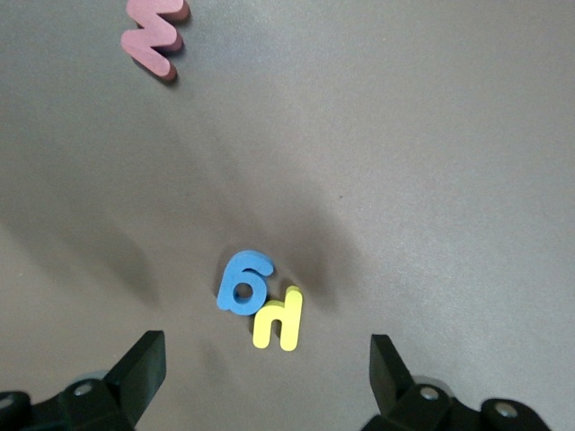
How far is the spot at pixel [496, 107] from me, looking through this camera? Roughly is fine.
162 millimeters

Tell me the distance between the spot at pixel [306, 14] and the spot at pixel [132, 91]. Roughly is fine.
88 millimeters

Am I right that the spot at pixel [179, 388] is closer to the camera than the spot at pixel [132, 91], or not? Answer yes or no.
no

Estimate the extra distance from the camera to the spot at pixel [552, 371] compared with the spot at pixel [306, 14]. Roughly is fine.
32 millimeters

Depth reading at the spot at pixel [534, 20]? Roughly is fine.
155 millimeters

